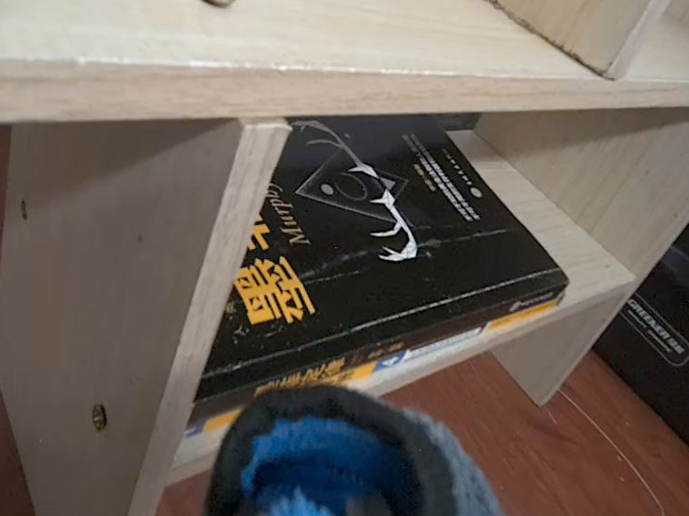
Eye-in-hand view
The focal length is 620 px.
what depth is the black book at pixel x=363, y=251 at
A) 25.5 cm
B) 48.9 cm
A
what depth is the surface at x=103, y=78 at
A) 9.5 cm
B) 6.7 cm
A
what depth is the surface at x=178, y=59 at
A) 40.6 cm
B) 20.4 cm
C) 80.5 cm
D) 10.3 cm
D
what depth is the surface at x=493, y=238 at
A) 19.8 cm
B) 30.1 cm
B
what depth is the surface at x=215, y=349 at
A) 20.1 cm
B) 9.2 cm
A
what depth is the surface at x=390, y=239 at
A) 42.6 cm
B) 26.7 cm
B
